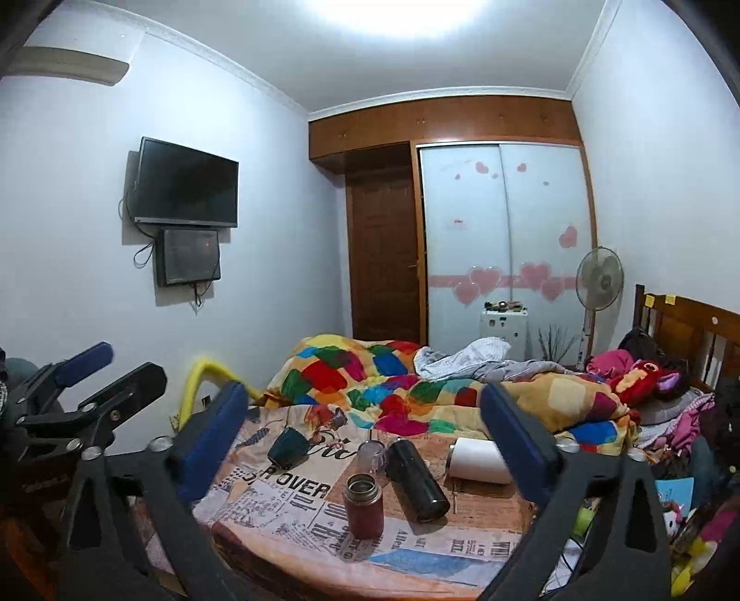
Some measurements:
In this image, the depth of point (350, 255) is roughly 3.26 metres.
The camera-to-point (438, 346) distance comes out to 2.42 metres.
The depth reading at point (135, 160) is 0.93 metres.
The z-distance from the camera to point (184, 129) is 1.19 metres.
